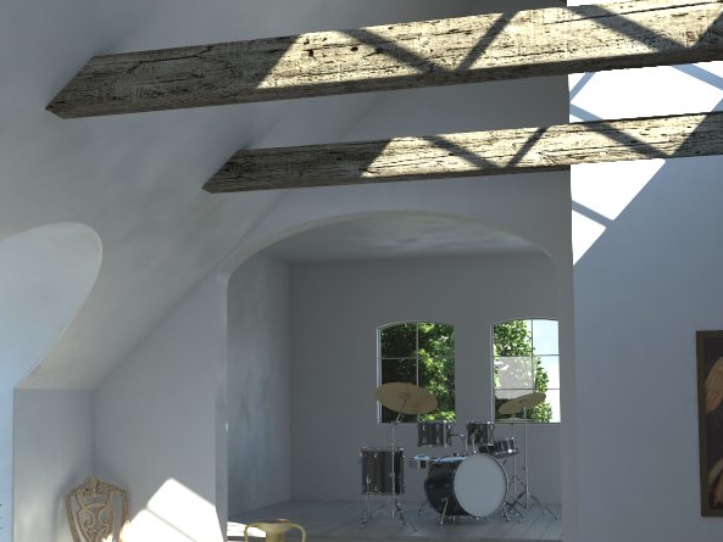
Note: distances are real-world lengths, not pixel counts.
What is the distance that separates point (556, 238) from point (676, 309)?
1.60 meters

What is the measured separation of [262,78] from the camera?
490 cm

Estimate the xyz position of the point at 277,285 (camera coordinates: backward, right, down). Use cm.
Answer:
(-1312, -102, 18)

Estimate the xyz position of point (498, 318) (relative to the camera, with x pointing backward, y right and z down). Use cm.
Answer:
(-1293, 162, 57)

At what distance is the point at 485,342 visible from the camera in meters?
12.9

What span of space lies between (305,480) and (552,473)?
301 cm

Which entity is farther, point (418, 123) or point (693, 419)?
point (418, 123)

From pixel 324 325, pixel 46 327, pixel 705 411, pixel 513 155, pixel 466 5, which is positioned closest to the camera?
pixel 705 411

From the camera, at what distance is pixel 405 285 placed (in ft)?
43.4

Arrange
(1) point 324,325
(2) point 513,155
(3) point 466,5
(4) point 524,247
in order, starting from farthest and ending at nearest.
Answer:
(1) point 324,325 → (4) point 524,247 → (3) point 466,5 → (2) point 513,155

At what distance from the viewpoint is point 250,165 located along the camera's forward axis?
7.00m

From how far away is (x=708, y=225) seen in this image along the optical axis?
6.27 m

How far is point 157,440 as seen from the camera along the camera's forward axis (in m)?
8.26

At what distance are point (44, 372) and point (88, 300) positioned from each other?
2.47 ft

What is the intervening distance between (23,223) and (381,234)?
5893 mm

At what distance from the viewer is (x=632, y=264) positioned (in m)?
6.34

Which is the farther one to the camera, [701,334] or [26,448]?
[26,448]

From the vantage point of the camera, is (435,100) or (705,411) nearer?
(705,411)

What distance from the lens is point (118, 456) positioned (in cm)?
832

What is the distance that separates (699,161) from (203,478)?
4.24 meters

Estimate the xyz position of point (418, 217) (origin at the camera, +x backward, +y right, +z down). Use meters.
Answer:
(-10.33, 0.54, -0.50)

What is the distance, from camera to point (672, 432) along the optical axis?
6178 millimetres

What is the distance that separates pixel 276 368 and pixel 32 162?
775 cm
